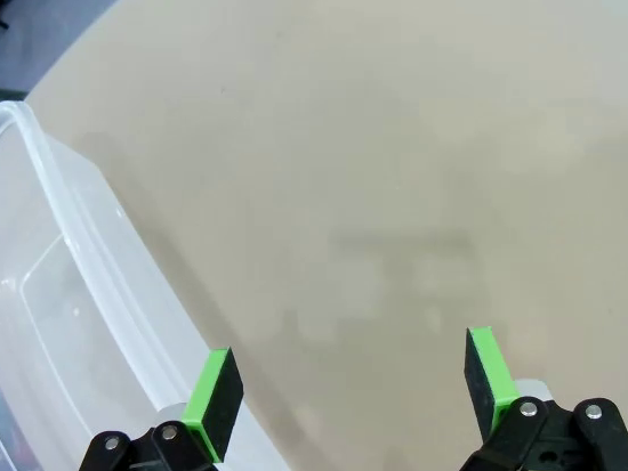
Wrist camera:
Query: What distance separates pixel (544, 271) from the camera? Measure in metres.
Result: 0.226 m
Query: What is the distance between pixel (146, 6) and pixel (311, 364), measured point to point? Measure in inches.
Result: 12.7 in
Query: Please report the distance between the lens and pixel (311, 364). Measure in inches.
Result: 9.8 in
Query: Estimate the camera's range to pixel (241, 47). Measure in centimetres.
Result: 28.1 cm
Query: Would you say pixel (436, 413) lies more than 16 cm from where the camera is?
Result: Yep
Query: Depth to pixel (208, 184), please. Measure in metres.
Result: 0.275 m
